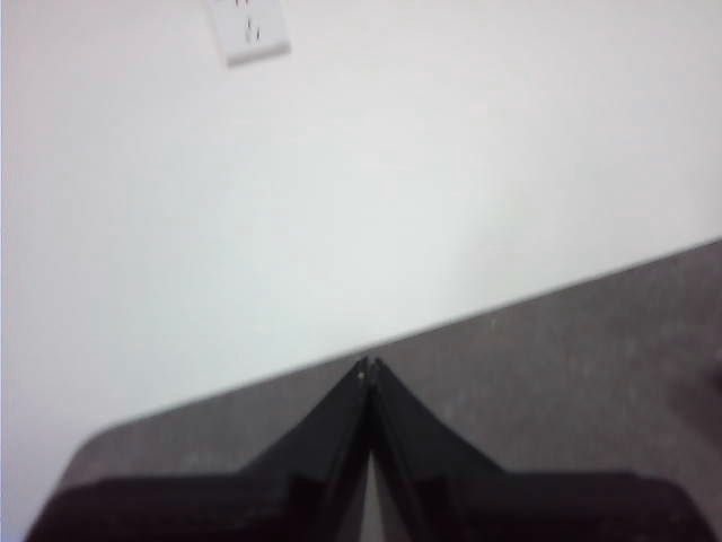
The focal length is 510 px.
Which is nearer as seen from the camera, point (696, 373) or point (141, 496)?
point (141, 496)

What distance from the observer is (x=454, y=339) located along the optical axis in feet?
2.641

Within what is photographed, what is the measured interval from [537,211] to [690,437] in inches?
16.05

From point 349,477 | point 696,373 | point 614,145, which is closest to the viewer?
point 349,477

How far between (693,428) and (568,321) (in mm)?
266

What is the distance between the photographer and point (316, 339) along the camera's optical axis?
819mm

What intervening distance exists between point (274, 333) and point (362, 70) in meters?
0.408

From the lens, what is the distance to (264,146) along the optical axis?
70.2 centimetres

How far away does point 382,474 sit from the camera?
0.105 meters

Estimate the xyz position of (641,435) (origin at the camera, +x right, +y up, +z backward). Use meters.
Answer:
(0.284, -0.171, -0.540)

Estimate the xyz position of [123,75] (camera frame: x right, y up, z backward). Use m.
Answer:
(-0.305, 0.244, -0.638)

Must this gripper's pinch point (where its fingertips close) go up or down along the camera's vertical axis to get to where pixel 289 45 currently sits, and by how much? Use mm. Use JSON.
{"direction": "up", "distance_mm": 320}

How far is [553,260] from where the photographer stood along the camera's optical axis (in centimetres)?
86.3

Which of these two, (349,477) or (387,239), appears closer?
(349,477)

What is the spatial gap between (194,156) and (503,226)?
0.475 metres

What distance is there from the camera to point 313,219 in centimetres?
75.0

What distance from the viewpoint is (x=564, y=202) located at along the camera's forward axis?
2.724ft

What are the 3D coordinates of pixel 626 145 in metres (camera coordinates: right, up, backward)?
(0.408, 0.202, -0.819)

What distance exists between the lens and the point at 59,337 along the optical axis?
730 mm

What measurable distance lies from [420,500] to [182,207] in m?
0.698

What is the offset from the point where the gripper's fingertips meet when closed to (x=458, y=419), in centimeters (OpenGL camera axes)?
(10.9, -15.4, -49.8)

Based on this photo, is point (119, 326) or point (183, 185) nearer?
point (183, 185)

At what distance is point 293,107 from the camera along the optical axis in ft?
2.274

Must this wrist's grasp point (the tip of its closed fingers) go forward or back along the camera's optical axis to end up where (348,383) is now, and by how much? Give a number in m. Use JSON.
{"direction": "back", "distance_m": 0.018}

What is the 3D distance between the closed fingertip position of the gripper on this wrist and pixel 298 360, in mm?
711

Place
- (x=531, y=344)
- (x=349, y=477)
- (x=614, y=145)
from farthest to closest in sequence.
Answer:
(x=614, y=145) → (x=531, y=344) → (x=349, y=477)

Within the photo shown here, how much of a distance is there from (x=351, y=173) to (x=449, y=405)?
35.0 cm
